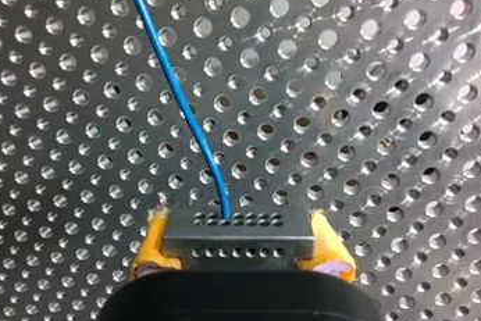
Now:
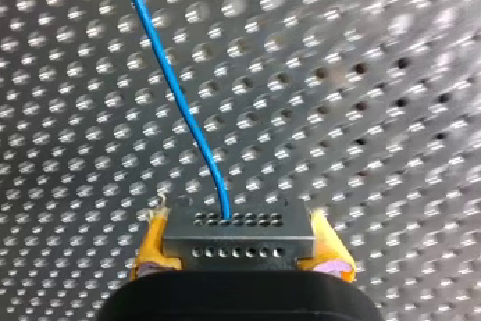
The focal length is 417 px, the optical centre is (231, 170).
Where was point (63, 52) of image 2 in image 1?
[64, 81]
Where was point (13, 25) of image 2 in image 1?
[10, 58]
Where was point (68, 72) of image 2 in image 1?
[74, 100]
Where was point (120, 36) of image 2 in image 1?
[124, 59]
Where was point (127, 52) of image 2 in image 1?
[133, 74]
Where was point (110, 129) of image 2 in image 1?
[120, 157]
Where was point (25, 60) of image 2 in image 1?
[25, 93]
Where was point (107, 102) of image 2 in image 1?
[115, 128]
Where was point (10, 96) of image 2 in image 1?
[11, 132]
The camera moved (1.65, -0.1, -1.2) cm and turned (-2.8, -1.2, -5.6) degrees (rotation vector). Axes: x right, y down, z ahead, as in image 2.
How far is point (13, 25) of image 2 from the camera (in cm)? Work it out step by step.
Match in image 1: (10, 58)
Lens distortion: small
Without the rotation = (10, 58) rotated by (2.8, 1.2, 5.6) degrees = (31, 16)
Parallax in x = 31 − 13 = 18 px
Pixels from centre = 31 − 231 = -200 px
Depth = (focal length × move right − pixels from centre × move ahead) ÷ parallax = (417 × 1.65 − (-200) × (-1.2)) ÷ 18 = (688.05 − 240) ÷ 18 = 448.05 ÷ 18 = 24.9 cm
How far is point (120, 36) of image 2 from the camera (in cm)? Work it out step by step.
Match in image 1: (124, 59)
Lens distortion: small
Without the rotation = (124, 59) rotated by (2.8, 1.2, 5.6) degrees = (144, 28)
Parallax in x = 144 − 120 = 24 px
Pixels from centre = 144 − 231 = -87 px
Depth = (focal length × move right − pixels from centre × move ahead) ÷ parallax = (417 × 1.65 − (-87) × (-1.2)) ÷ 24 = (688.05 − 104.4) ÷ 24 = 583.65 ÷ 24 = 24.3 cm
